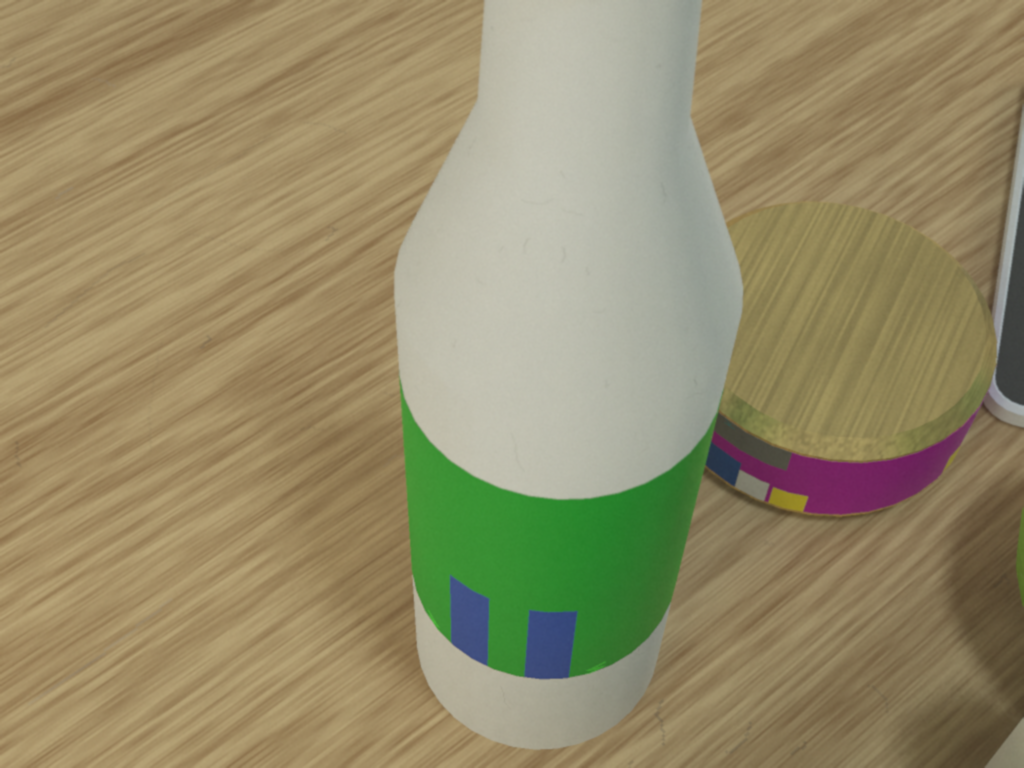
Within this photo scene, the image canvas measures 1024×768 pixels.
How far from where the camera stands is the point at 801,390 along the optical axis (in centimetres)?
37.0

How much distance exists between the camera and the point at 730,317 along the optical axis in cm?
24.6

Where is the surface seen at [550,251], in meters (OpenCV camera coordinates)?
(0.006, -0.020, 0.220)

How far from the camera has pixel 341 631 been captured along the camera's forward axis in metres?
0.37

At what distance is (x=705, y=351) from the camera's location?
24.2 centimetres

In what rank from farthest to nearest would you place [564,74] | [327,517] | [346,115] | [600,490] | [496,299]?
[346,115]
[327,517]
[600,490]
[496,299]
[564,74]

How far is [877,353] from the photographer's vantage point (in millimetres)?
377

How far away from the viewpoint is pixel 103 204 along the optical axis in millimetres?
446

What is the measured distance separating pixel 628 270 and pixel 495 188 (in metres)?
0.02

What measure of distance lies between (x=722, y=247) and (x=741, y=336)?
14.1 centimetres

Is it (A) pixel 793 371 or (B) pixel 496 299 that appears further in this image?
(A) pixel 793 371

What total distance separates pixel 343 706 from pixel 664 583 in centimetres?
9.4

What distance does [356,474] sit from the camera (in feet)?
1.29

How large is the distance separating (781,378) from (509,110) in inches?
7.11

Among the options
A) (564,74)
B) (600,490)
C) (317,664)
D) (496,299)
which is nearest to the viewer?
(564,74)

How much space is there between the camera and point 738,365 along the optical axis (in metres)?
0.37

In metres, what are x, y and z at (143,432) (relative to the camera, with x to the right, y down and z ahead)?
(-0.099, 0.013, 0.399)

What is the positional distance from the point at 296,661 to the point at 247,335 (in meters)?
0.10

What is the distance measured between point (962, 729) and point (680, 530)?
113 mm

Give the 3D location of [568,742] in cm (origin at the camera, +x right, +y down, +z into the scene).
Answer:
(1.3, 8.4, 35.0)

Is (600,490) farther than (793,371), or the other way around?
(793,371)

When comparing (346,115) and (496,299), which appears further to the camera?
(346,115)

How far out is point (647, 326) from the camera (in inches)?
9.07
